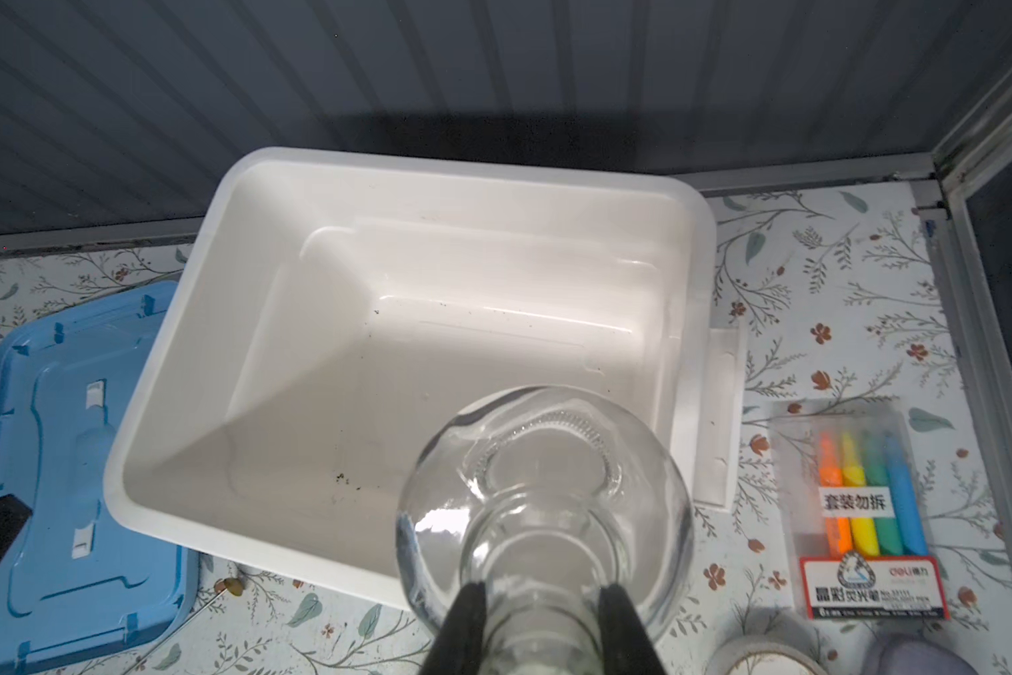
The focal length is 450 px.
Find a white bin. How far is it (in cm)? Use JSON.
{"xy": [388, 288], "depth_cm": 44.4}
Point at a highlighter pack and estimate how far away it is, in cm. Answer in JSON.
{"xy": [863, 566], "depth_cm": 32.2}
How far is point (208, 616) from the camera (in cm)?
40.1
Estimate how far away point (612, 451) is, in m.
0.108
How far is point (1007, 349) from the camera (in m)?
0.403
